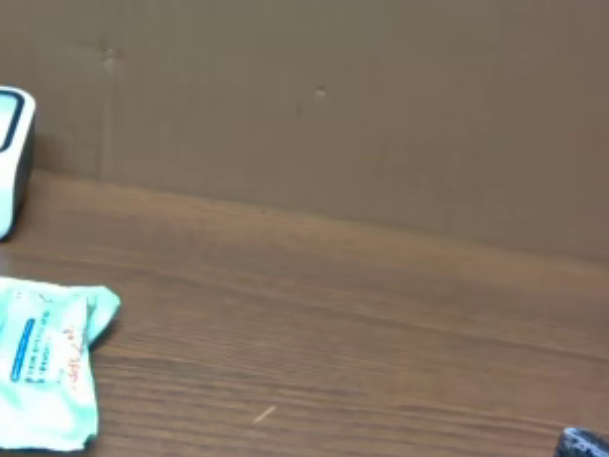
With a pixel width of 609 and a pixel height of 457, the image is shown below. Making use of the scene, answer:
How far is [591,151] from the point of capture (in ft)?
2.044

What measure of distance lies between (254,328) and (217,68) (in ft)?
0.833

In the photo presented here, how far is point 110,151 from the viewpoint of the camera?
622mm

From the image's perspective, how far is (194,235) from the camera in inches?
22.07

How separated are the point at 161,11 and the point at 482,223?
35.3 centimetres

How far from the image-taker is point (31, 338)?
1.130ft

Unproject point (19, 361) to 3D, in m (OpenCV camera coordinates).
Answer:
(-0.147, 0.068, 0.329)

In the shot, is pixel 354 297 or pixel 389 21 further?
pixel 389 21

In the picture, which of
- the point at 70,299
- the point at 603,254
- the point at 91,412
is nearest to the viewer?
the point at 91,412

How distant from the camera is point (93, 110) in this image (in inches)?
23.83

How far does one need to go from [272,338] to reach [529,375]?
17.4 centimetres

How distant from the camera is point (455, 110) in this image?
60.6cm

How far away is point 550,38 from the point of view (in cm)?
58.0

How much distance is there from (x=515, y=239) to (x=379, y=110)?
0.601ft

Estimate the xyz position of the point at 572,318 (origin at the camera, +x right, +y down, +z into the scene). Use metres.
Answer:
(0.208, 0.070, 0.553)

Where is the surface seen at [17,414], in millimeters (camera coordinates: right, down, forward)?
(-140, 91, 312)

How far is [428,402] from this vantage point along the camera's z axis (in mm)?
420

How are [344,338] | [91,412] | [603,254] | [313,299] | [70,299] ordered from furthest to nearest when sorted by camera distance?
[603,254] > [313,299] > [344,338] > [70,299] > [91,412]

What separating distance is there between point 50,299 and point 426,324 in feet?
0.882

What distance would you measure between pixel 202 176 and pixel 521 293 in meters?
0.299

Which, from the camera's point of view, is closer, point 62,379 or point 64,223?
point 62,379

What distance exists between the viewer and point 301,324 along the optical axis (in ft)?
1.542
